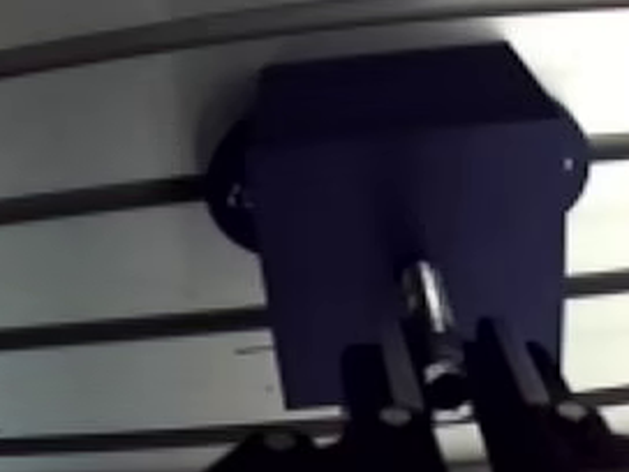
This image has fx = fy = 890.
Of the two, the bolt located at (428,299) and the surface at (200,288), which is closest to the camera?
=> The bolt located at (428,299).
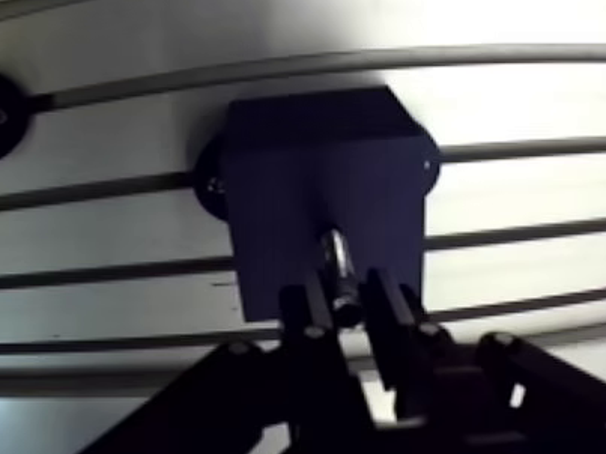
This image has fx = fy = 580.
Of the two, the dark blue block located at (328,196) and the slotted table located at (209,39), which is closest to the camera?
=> The dark blue block.
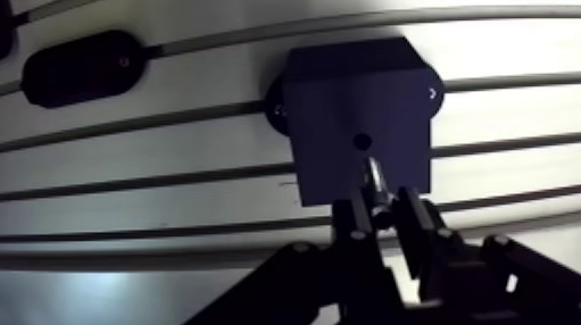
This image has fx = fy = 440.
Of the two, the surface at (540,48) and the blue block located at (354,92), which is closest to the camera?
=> The blue block located at (354,92).
